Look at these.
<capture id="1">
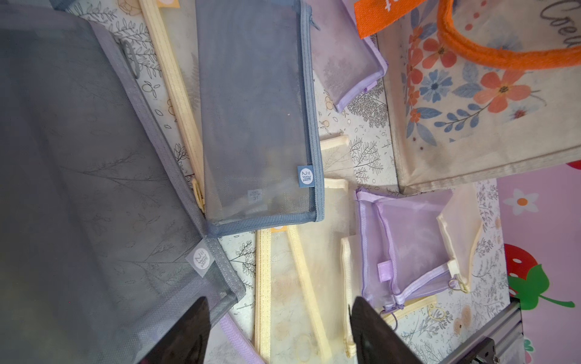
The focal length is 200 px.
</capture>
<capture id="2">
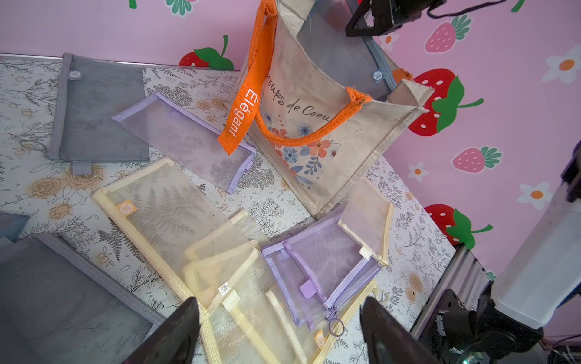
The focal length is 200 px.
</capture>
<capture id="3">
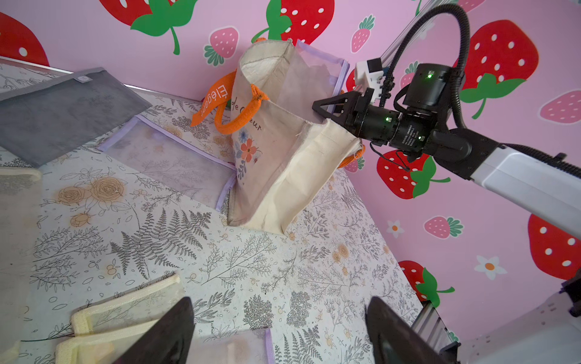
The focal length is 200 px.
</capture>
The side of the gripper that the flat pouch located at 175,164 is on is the left.
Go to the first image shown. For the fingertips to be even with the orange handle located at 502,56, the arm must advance 16.1 centimetres.
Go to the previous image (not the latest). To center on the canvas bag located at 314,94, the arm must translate right.
